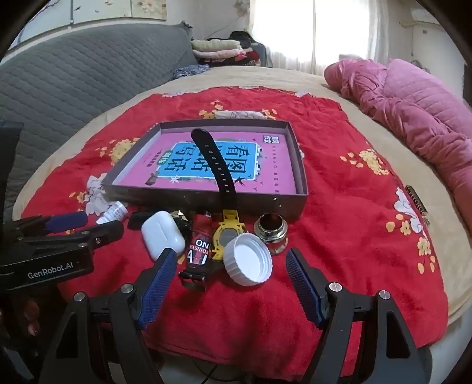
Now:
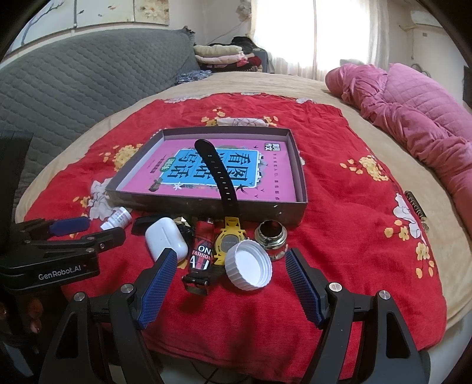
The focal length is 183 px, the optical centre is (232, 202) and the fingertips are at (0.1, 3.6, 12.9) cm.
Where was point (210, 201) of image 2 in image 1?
[207, 194]
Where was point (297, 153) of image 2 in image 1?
[297, 145]
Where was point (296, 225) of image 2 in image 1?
[297, 218]
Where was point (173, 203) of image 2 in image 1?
[170, 196]
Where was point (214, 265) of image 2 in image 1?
[212, 260]
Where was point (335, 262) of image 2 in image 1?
[336, 256]
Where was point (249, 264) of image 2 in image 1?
[248, 258]
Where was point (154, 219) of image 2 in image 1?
[151, 213]
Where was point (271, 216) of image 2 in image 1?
[271, 209]
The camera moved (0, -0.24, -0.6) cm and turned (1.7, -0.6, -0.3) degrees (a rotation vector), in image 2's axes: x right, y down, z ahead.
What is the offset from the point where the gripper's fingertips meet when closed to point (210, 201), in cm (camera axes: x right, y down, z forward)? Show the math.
In image 1: (207, 194)
Lens distortion: small
With the camera's turn undone = (207, 194) rotated by (-1.7, 0.6, 0.3) degrees = (209, 199)
Parallax in y = 199 − 201 = -2 px, too small to triangulate
Depth by eye ≈ 21.8 cm
Right of the camera = (x − centre x) × depth ÷ focal length = (210 − 232) × 21.8 ÷ 183 = -2.6 cm
Down from the camera = (y − centre y) × depth ÷ focal length = (201 − 202) × 21.8 ÷ 183 = -0.1 cm
Offset = (right, down, depth) − fingertips = (-2.6, -0.1, 21.8) − (0.1, 3.6, 12.9) = (-2.7, -3.7, 8.9) cm
Would the fingertips close on that exact spot? no
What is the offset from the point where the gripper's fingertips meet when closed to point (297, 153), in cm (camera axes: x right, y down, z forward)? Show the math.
In image 1: (297, 145)
Lens distortion: small
With the camera's turn undone = (297, 145) rotated by (-1.7, 0.6, 0.3) degrees = (299, 151)
Parallax in x = 299 − 297 = 2 px, too small to triangulate
Depth by eye ≈ 28.7 cm
Right of the camera ≈ 11.0 cm
Down from the camera ≈ -8.4 cm
Offset = (right, down, depth) − fingertips = (11.0, -8.4, 28.7) − (0.1, 3.6, 12.9) = (10.9, -12.0, 15.8) cm
Would the fingertips close on that exact spot? no
